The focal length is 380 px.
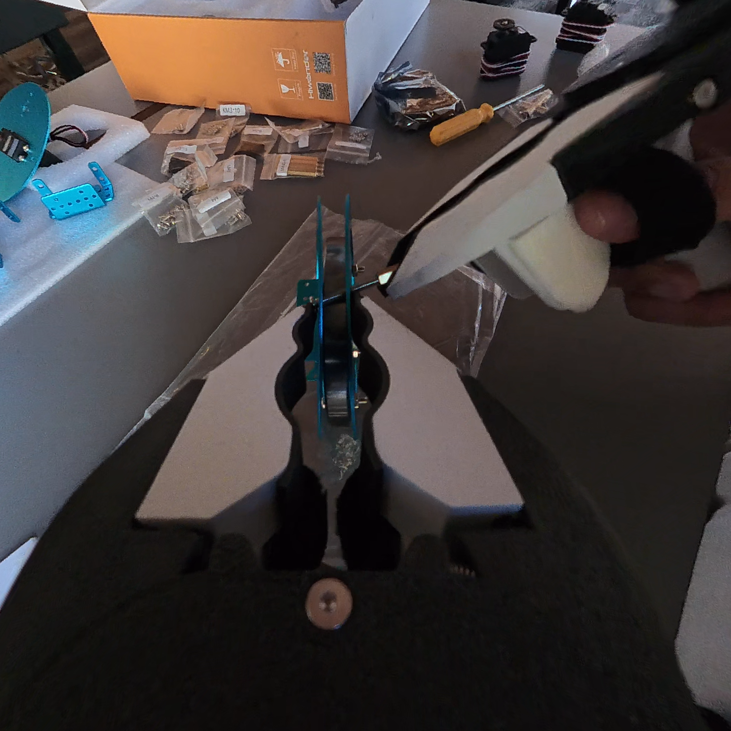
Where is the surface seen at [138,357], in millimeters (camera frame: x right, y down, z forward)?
(-160, -8, 253)

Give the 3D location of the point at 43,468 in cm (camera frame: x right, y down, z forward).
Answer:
(-19.6, 5.9, 21.9)

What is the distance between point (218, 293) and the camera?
0.911 feet

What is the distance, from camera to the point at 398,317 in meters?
0.265

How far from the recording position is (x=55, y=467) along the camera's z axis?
0.219 m

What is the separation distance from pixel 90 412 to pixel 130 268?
0.124 m

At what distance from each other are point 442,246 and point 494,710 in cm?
11.6

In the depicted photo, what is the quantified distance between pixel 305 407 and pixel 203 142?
30.9 cm

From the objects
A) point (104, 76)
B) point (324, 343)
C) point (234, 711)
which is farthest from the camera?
point (104, 76)

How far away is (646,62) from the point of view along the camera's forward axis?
124 millimetres

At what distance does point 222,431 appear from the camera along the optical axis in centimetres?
7.9

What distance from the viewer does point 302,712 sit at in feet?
0.143

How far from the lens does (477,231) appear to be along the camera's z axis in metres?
0.124

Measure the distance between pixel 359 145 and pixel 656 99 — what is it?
301 mm

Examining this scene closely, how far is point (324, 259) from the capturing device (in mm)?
146

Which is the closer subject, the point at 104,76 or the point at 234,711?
the point at 234,711

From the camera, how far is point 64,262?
0.289 meters

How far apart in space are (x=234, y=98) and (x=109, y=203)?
0.178 m

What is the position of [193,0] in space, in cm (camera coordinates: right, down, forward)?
(-19.9, -41.8, 38.4)

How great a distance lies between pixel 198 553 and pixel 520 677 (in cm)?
4.6

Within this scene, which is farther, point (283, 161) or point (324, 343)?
point (283, 161)

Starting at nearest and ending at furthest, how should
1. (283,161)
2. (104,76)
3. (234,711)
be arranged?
(234,711), (283,161), (104,76)
